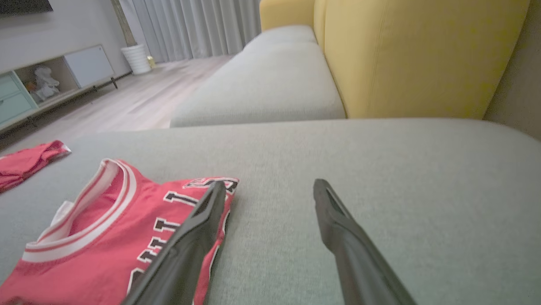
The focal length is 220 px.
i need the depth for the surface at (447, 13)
Around 0.426 metres.

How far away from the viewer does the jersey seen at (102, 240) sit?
Around 0.218 metres.

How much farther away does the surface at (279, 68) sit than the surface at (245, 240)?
Around 0.676 metres.

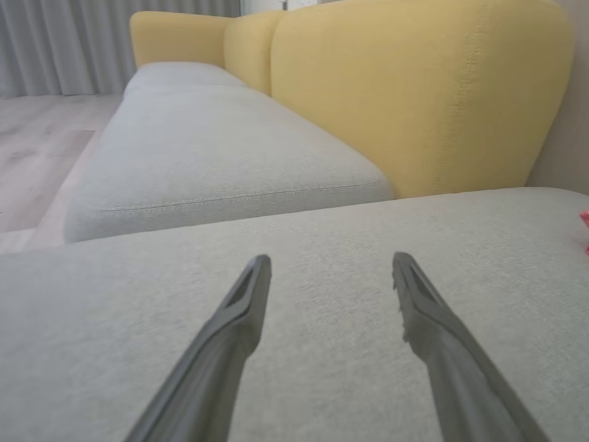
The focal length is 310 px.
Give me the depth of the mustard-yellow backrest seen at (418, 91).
Around 0.571 metres.

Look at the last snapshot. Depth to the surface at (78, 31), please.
Around 2.883 metres.

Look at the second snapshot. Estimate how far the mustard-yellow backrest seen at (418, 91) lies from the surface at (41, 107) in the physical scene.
Around 2.984 metres.

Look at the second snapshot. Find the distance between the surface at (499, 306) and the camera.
Around 0.218 metres.

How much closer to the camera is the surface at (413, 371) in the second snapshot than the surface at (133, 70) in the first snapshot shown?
3.013 metres.

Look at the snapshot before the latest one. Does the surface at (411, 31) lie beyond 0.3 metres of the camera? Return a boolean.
True

